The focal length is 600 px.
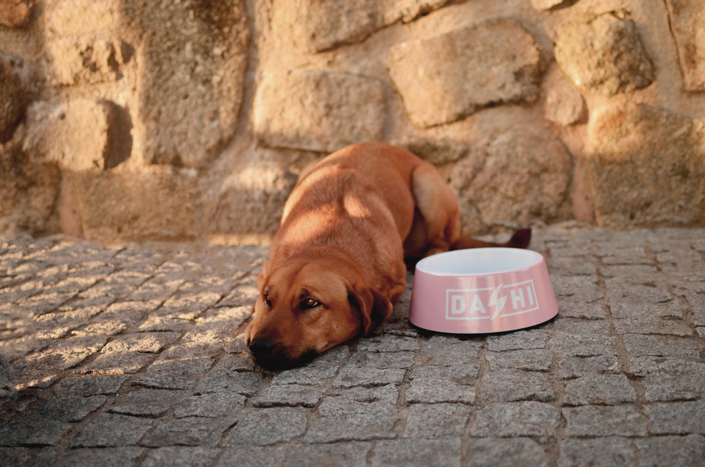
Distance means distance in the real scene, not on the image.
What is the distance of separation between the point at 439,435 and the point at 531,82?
3.30m

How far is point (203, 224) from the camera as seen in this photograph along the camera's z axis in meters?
5.14

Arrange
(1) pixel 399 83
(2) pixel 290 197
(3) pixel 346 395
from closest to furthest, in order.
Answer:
1. (3) pixel 346 395
2. (2) pixel 290 197
3. (1) pixel 399 83

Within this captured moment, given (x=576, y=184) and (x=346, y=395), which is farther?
(x=576, y=184)

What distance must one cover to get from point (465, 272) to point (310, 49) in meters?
2.38

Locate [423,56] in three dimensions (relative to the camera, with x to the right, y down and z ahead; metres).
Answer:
(0.56, -1.39, 4.75)

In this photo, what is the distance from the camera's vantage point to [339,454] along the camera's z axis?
2.04 metres

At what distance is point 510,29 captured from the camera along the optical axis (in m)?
4.56

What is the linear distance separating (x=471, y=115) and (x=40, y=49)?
3664mm

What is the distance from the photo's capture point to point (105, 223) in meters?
5.21

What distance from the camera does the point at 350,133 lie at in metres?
4.89

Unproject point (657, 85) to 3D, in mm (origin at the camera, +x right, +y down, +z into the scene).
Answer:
(2249, -1092, 4449)

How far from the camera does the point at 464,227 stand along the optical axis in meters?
4.95

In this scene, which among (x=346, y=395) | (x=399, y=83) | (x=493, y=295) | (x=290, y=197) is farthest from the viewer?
(x=399, y=83)

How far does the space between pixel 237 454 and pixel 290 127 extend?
3275mm

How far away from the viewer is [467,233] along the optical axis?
495 cm

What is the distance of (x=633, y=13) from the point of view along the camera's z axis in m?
4.40

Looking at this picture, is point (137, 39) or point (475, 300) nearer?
point (475, 300)

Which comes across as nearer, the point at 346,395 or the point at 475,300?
the point at 346,395

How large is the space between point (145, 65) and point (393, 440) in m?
3.98

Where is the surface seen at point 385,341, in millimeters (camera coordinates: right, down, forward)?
(165, 548, 3057)

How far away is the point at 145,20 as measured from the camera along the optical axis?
4.90 m

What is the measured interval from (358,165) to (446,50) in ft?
4.39
